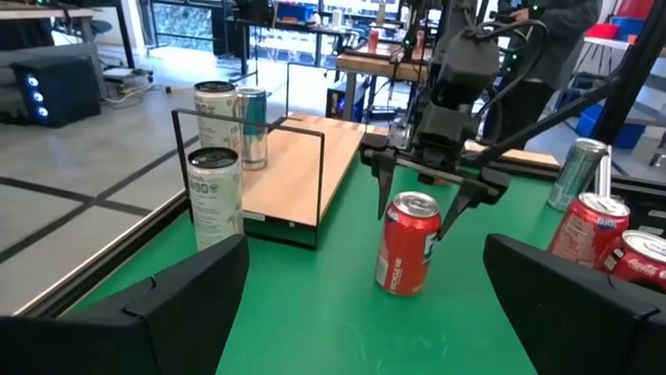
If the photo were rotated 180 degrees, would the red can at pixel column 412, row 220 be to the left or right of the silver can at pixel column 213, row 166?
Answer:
left
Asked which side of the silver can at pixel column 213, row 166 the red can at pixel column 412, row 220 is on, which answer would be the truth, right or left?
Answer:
right
